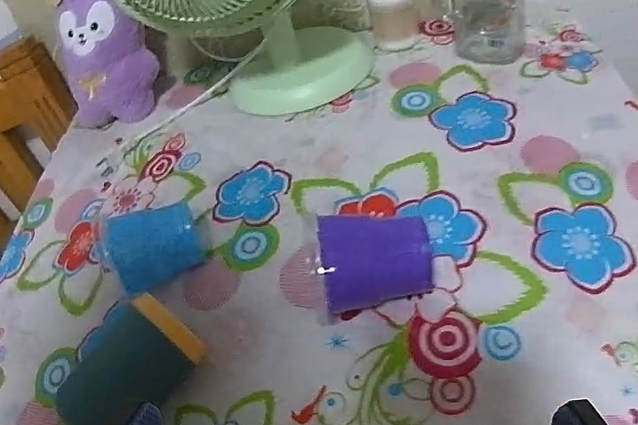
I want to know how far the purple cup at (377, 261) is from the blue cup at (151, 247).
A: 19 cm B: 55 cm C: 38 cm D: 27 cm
A
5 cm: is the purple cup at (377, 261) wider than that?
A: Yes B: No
A
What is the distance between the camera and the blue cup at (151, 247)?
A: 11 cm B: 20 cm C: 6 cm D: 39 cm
D
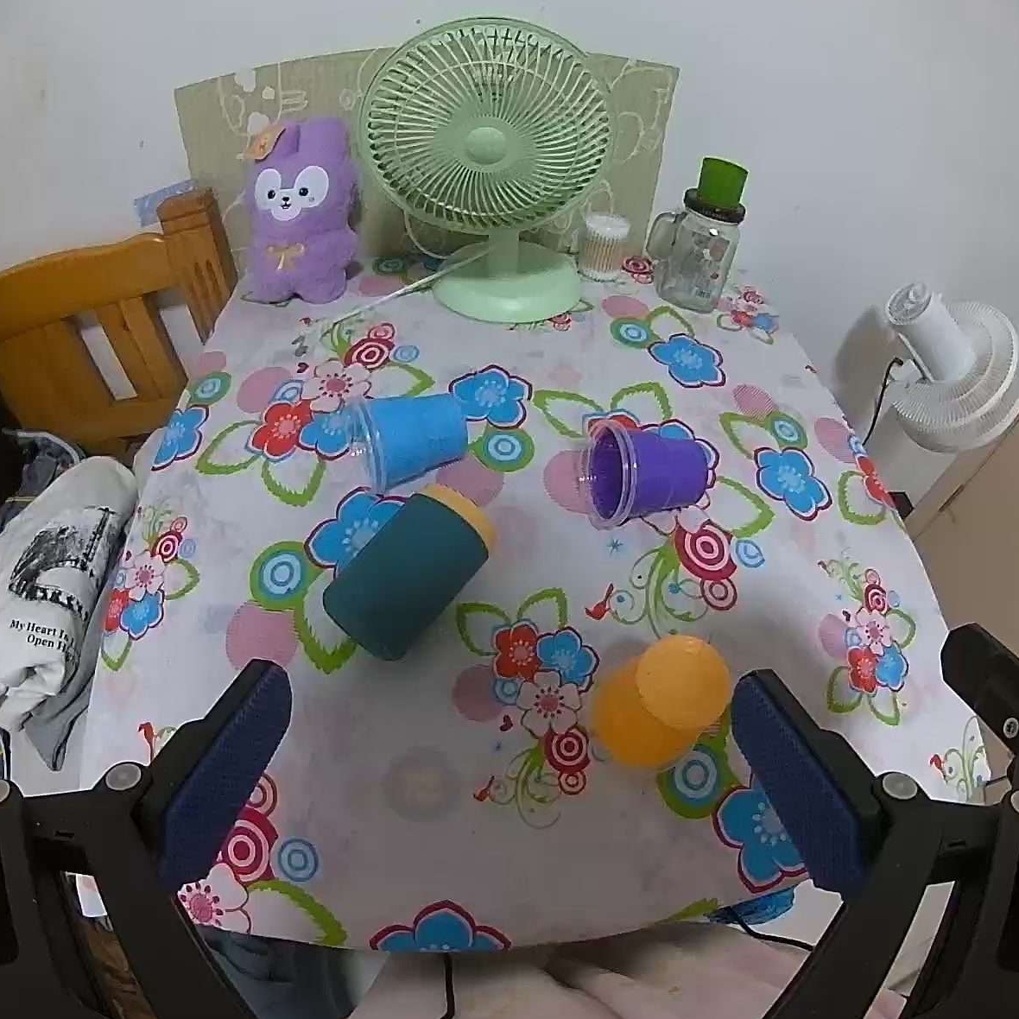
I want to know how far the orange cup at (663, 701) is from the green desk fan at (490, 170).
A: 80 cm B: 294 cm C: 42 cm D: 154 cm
C
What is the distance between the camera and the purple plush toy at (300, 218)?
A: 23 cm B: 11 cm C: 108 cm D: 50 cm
D
